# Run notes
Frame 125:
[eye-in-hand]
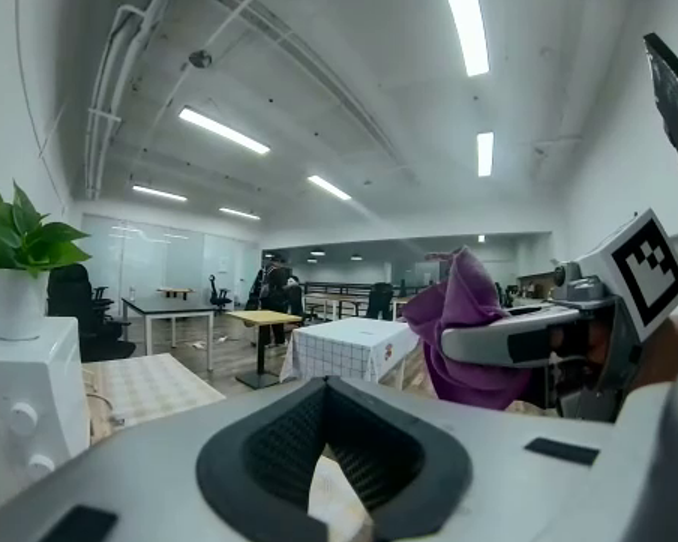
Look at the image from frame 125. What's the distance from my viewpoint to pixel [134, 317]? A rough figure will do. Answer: 3.9 m.
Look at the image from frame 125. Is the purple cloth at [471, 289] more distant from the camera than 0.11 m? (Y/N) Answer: Y.
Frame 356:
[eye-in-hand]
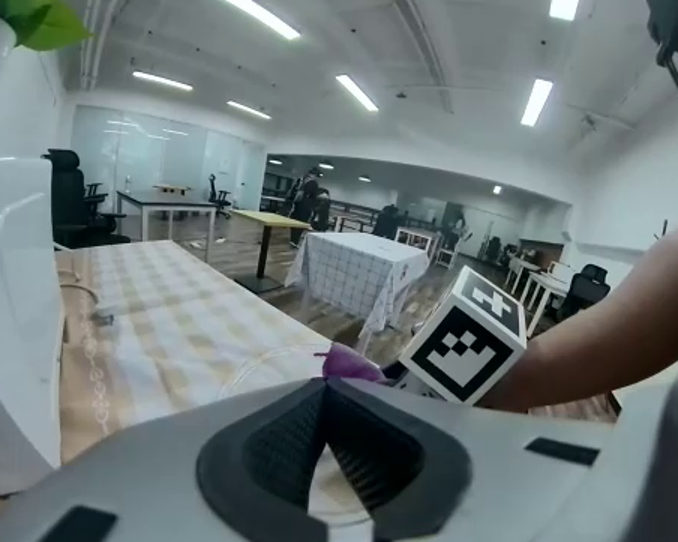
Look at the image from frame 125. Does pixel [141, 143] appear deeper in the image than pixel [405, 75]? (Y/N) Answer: Y.
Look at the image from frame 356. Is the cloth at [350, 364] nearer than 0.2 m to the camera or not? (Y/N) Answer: N.
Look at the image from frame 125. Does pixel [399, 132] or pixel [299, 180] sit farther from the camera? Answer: Pixel [299, 180].
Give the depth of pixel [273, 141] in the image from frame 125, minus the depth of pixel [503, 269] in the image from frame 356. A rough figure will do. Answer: -1.3 m.
